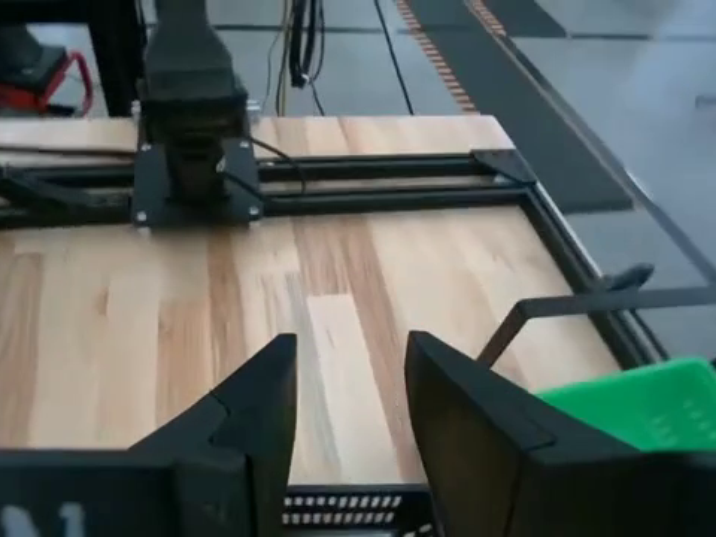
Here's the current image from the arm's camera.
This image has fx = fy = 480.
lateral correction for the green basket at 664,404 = Right
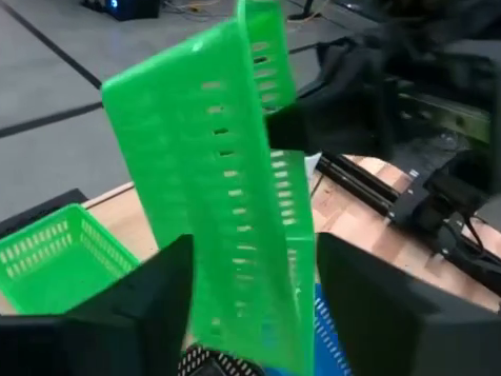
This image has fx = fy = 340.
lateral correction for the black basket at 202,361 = Left
